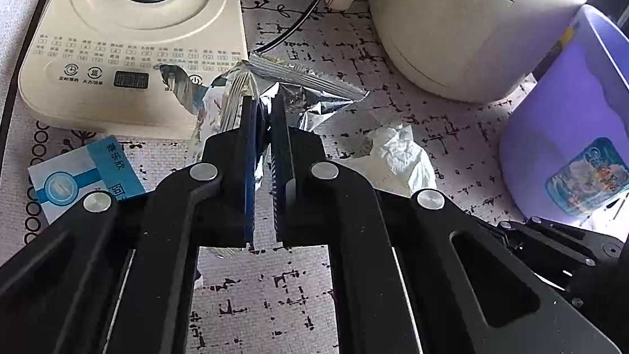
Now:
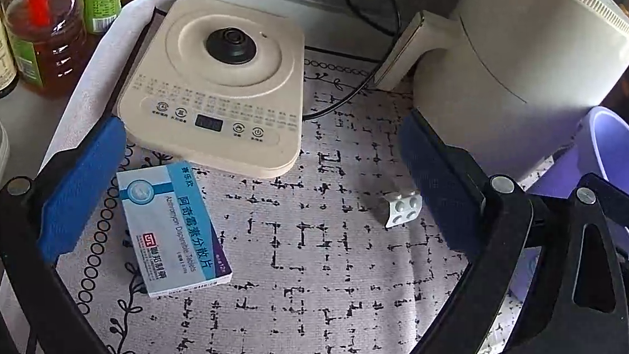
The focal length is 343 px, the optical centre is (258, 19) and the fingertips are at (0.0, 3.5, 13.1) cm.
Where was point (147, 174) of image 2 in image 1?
[64, 163]
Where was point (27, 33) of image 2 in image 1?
out of view
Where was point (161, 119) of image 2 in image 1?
[71, 86]
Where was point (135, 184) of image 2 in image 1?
[53, 179]
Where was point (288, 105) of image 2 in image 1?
[228, 41]
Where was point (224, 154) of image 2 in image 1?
[157, 116]
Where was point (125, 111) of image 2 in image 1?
[26, 84]
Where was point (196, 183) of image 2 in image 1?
[128, 162]
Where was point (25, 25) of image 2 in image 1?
out of view
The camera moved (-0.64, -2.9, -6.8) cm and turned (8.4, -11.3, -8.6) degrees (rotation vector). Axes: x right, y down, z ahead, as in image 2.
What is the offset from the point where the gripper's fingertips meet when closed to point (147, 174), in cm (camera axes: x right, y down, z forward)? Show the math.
Match in image 1: (64, 163)
Lens distortion: too large to triangulate
Depth by eye ≈ 24.4 cm
Right of the camera ≈ -9.0 cm
Down from the camera ≈ 12.4 cm
From the fingertips = (right, down, depth) - fingertips = (-9.0, 12.4, 24.4) - (0.0, 3.5, 13.1) = (-9.0, 8.9, 11.3) cm
Between the fingers? no
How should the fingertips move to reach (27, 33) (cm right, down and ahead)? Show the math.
Match in image 1: out of view, so can't triangulate
Depth by eye ≈ 24.6 cm
Right of the camera ≈ -19.9 cm
Down from the camera ≈ 1.2 cm
From the fingertips = (right, down, depth) - fingertips = (-19.9, 1.2, 24.6) - (0.0, 3.5, 13.1) = (-19.9, -2.3, 11.5) cm
Between the fingers? no
